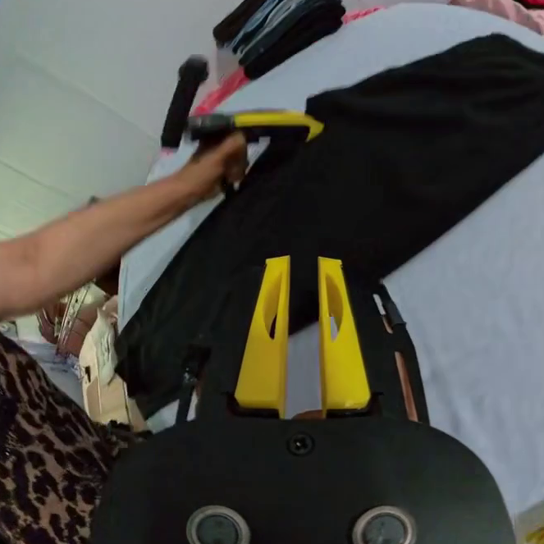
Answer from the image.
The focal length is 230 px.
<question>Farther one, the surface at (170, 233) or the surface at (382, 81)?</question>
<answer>The surface at (170, 233).</answer>
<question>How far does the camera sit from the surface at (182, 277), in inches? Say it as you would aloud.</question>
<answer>Twenty-four inches.</answer>
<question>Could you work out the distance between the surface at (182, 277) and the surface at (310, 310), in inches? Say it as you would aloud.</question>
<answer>Fifteen inches.</answer>
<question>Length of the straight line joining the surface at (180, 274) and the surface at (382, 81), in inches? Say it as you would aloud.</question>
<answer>Twenty-seven inches.</answer>
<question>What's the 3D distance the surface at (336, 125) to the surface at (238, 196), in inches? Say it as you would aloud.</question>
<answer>Eleven inches.</answer>
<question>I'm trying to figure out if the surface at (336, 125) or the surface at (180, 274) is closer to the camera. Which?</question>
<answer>The surface at (336, 125).</answer>
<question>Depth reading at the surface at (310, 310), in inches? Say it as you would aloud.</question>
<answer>Fourteen inches.</answer>
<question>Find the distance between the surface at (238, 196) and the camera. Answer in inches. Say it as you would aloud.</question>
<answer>Twenty-two inches.</answer>
